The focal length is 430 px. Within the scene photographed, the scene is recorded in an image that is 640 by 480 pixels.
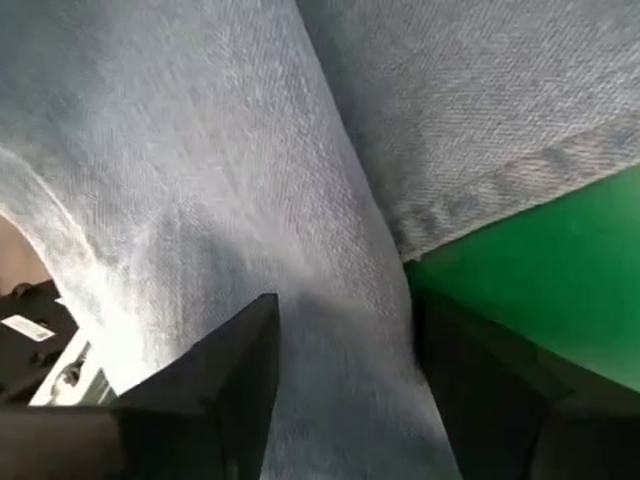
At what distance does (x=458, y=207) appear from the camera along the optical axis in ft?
0.29

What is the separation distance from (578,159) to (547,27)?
0.02 m

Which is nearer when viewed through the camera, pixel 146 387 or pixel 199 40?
pixel 146 387

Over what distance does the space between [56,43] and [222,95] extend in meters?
0.05

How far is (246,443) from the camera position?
0.222 feet

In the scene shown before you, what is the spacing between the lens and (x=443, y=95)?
84 millimetres

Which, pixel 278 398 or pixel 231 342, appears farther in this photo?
pixel 278 398

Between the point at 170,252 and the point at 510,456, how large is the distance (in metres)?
0.09

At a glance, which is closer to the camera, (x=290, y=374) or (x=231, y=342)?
(x=231, y=342)

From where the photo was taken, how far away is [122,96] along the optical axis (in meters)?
0.10

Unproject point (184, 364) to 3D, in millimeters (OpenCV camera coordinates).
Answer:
(-21, 19, 66)

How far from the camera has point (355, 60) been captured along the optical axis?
89 mm

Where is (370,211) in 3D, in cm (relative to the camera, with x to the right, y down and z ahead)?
(1.1, -0.6, 9.3)

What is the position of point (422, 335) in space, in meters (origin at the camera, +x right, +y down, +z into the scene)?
(0.024, 0.023, 0.103)

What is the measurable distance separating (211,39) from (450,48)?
50 millimetres

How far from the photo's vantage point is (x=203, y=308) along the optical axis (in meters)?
0.11

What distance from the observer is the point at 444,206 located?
90mm

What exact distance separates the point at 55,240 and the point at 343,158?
0.09 meters

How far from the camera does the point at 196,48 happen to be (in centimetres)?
9.4

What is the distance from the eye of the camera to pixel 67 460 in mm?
34

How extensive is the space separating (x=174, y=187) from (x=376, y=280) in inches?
2.18
